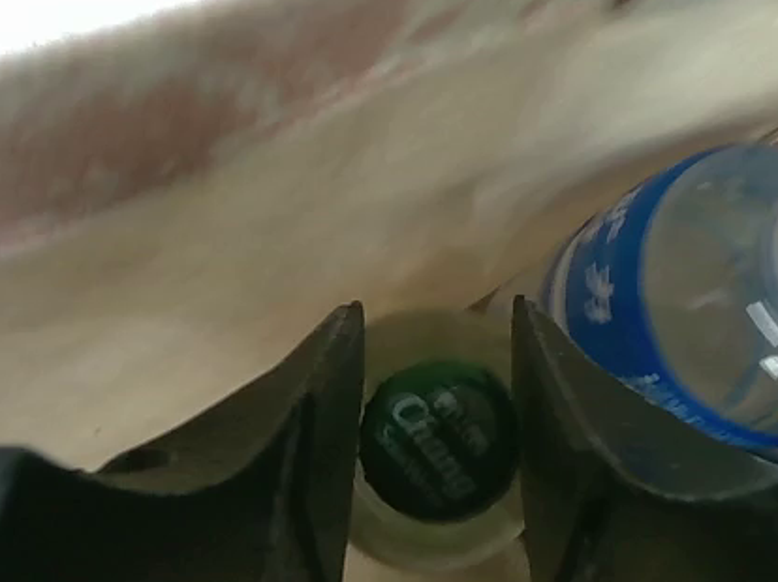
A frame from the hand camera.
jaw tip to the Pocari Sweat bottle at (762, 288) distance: 61 millimetres
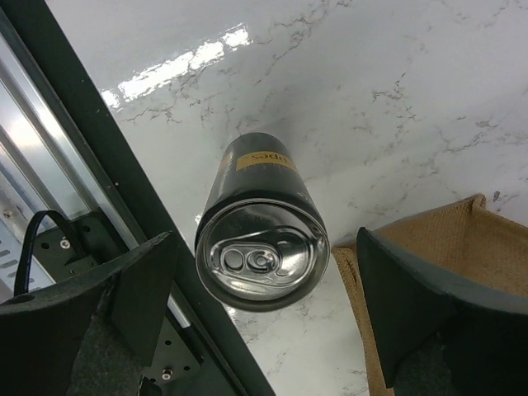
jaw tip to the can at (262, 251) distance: 21 millimetres
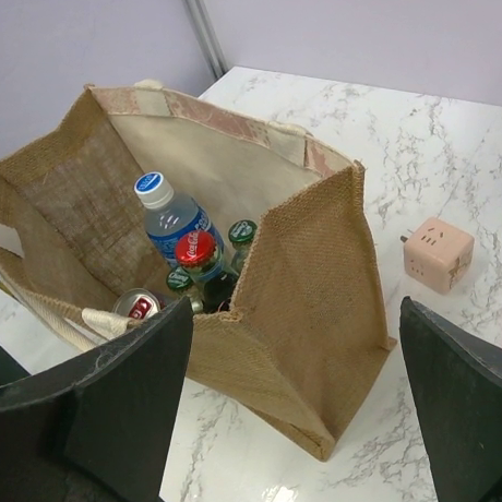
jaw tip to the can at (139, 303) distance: 295 millimetres
